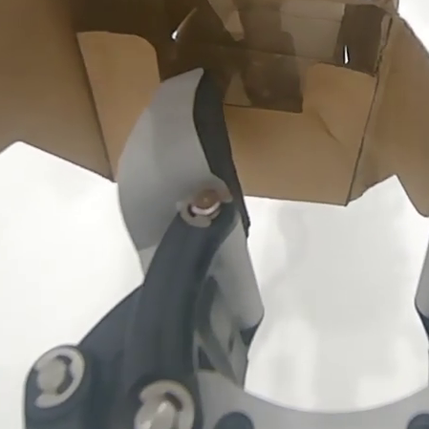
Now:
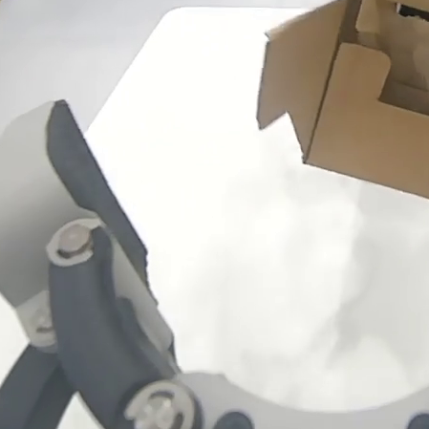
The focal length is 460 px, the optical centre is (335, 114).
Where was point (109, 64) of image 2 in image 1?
hidden
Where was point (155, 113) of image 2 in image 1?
hidden
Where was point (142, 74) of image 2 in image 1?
hidden
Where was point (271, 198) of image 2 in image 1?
hidden
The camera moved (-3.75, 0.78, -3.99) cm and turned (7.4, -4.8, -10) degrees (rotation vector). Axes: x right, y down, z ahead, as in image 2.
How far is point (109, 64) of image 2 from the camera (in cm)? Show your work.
Match in image 1: hidden, so can't triangulate
Depth ≈ 170.4 cm
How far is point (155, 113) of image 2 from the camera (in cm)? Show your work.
Match in image 1: hidden, so can't triangulate
Depth ≈ 50.6 cm
